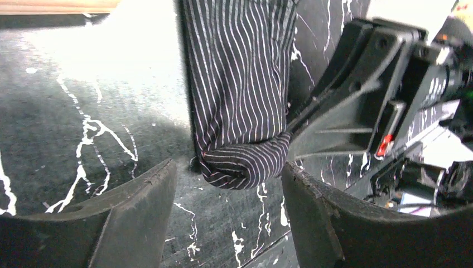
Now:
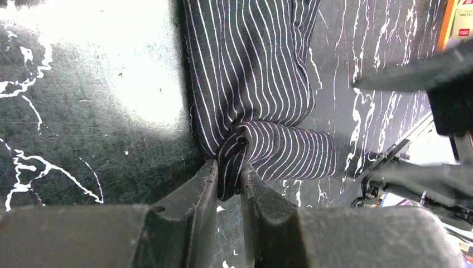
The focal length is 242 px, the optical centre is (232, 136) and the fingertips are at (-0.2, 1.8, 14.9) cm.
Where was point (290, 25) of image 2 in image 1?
[268, 40]
